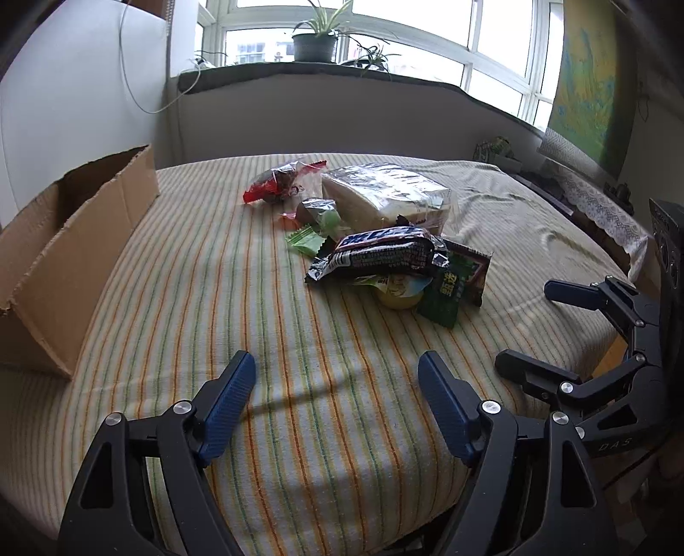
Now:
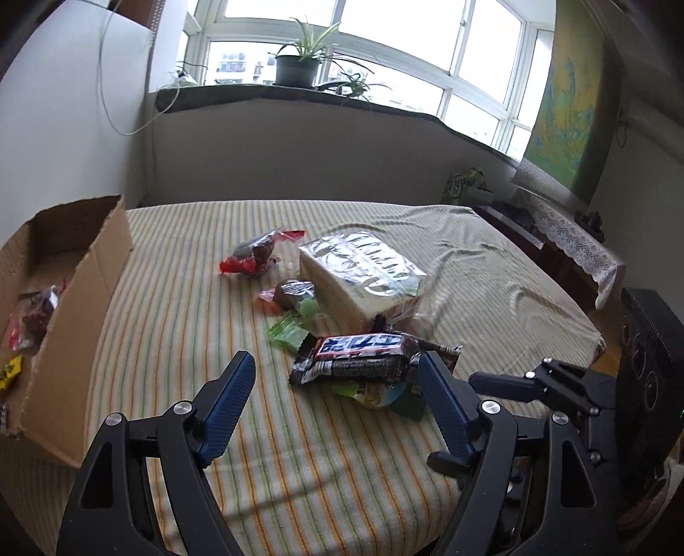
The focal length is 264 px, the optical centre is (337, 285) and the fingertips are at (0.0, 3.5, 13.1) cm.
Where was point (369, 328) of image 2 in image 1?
[391, 225]
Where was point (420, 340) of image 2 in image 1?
[446, 240]
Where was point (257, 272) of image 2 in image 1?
[279, 195]
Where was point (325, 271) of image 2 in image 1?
[346, 187]
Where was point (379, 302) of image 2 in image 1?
[401, 207]
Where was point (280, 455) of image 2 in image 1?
[287, 354]
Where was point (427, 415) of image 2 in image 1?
[460, 325]
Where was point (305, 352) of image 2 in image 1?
[324, 254]
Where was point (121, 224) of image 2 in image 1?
[149, 168]
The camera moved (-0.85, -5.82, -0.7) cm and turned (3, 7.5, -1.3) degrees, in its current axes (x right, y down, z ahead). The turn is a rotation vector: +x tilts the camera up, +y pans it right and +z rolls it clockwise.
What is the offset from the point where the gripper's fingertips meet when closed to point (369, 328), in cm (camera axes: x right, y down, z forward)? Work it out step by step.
Same point in image 1: (391, 225)
Lens distortion: small
Corrected for the turn = (391, 225) rotated by (-3, -7.5, 1.3) degrees = (357, 241)
Disparity in y = 241 - 328 = -87 px
Pixels from centre = 241 - 285 = -44 px
Depth = (focal length × move down - pixels from centre × move ahead) / disparity = (264 × (-5.82) - (-44) × (-0.7)) / (-87) = (-1536.48 - 30.8) / (-87) = -1567.28 / (-87) = 18.0 cm
Right of the camera = (x - centre x) × depth / focal length = (369 - 337) × 18.0 / 264 = 2.2 cm
Down from the camera = (y - centre y) × depth / focal length = (328 - 285) × 18.0 / 264 = 2.9 cm
From the fingertips = (right, down, depth) - fingertips = (2.2, 2.9, 18.0) - (0.0, 3.5, 13.1) = (2.2, -0.6, 4.9) cm
Between the fingers? no
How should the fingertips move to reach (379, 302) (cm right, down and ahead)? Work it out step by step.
Same point in image 1: (401, 207)
Lens distortion: small
Corrected for the turn = (401, 207) rotated by (-3, -7.5, 1.3) degrees = (366, 224)
Disparity in y = 224 - 302 = -78 px
Pixels from centre = 224 - 285 = -61 px
Depth = (focal length × move down - pixels from centre × move ahead) / disparity = (264 × (-5.82) - (-61) × (-0.7)) / (-78) = (-1536.48 - 42.7) / (-78) = -1579.18 / (-78) = 20.2 cm
Right of the camera = (x - centre x) × depth / focal length = (379 - 337) × 20.2 / 264 = 3.2 cm
Down from the camera = (y - centre y) × depth / focal length = (302 - 285) × 20.2 / 264 = 1.3 cm
From the fingertips = (right, down, depth) - fingertips = (3.2, 1.3, 20.2) - (0.0, 3.5, 13.1) = (3.2, -2.2, 7.1) cm
Between the fingers? no
